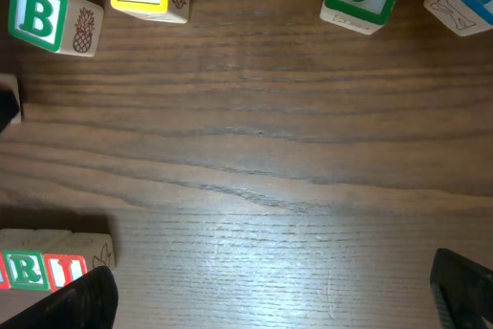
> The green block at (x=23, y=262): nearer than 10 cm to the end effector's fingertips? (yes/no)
No.
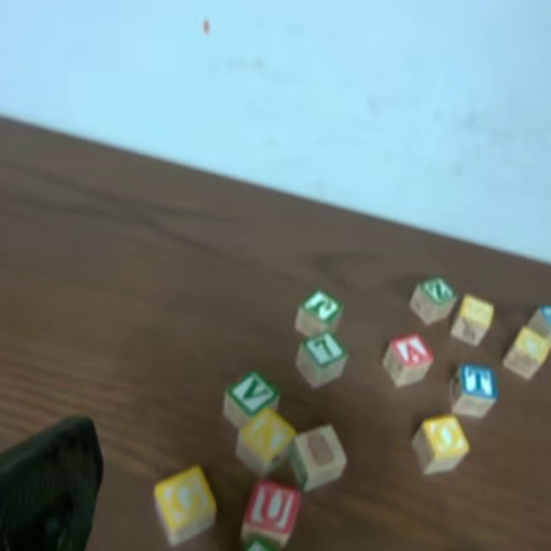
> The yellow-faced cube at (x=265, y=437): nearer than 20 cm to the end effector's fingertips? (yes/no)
No.
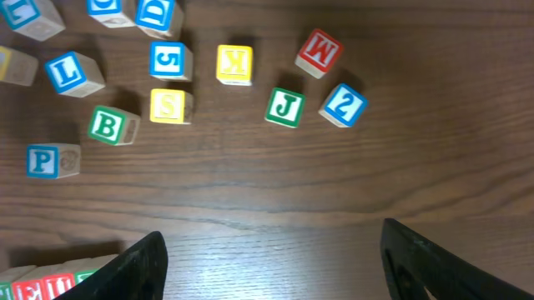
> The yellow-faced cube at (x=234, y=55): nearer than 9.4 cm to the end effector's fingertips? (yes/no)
No.
